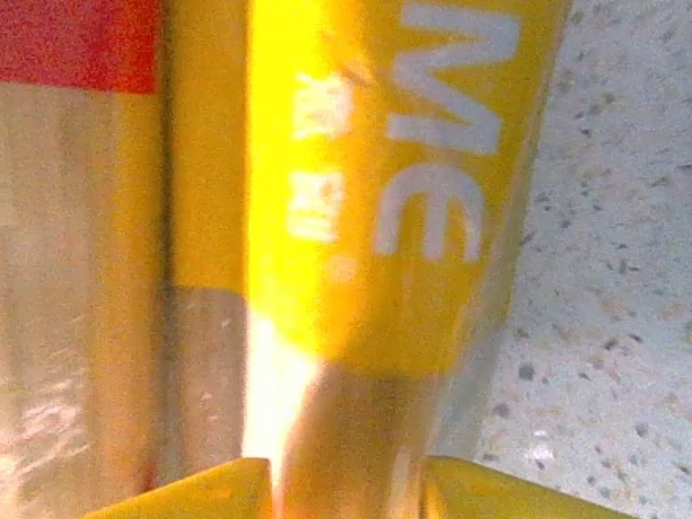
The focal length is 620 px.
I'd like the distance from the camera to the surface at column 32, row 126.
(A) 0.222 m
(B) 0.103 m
B
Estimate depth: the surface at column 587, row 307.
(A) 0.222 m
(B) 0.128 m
B
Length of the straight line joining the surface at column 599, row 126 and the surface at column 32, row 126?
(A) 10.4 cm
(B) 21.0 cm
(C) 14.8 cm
A
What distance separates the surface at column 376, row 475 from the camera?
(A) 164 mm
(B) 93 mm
B
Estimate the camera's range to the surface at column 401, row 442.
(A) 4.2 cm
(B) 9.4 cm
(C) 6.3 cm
B
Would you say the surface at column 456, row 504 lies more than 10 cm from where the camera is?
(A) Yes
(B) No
B
